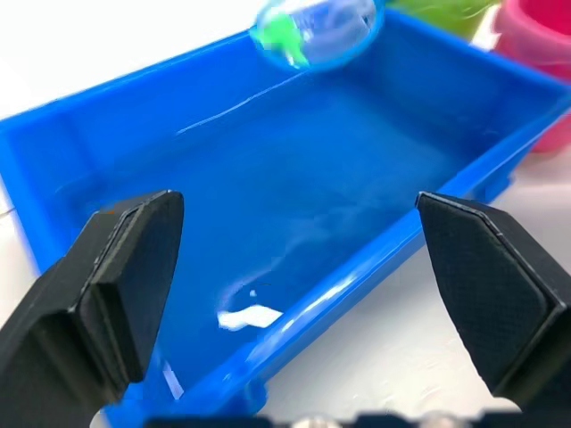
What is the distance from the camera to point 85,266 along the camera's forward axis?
0.197 feet

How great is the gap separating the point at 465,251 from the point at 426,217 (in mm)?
21

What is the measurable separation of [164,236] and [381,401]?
0.516 feet

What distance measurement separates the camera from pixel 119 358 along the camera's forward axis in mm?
65

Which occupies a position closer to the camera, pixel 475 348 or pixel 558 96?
pixel 475 348

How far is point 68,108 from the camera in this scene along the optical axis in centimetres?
21.5

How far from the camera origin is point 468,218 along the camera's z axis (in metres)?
0.08

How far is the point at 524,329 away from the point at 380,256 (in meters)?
0.09

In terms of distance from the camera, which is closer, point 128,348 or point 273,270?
point 128,348

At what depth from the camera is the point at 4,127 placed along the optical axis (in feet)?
0.66

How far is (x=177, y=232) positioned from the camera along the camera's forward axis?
0.10 meters

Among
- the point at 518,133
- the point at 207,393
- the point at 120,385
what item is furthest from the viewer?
the point at 518,133

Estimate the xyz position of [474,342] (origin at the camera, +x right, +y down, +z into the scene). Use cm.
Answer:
(4.1, 2.8, 7.4)

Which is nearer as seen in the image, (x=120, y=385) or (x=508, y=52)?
(x=120, y=385)

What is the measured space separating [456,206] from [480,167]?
119 mm

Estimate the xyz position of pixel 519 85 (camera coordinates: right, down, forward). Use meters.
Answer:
(0.160, -0.087, 0.234)

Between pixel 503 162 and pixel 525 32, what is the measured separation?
11.9 centimetres

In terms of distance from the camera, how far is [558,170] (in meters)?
0.28

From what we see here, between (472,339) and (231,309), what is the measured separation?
14.8 centimetres

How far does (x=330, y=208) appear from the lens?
24.4 cm

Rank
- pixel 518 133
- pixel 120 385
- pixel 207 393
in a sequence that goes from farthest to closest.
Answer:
pixel 518 133
pixel 207 393
pixel 120 385

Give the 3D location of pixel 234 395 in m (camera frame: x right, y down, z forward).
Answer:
(-0.018, 0.063, 0.118)

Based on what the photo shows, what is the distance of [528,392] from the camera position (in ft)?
0.20
